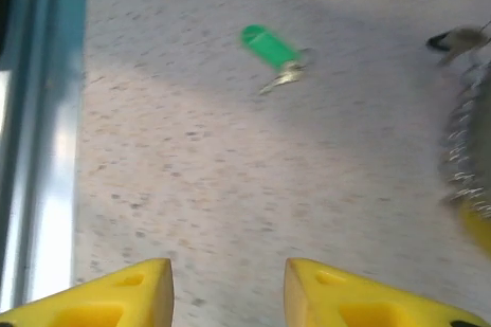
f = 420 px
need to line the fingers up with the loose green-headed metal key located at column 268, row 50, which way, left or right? right
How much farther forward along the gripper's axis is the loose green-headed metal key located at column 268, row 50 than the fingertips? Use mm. approx. 229 mm
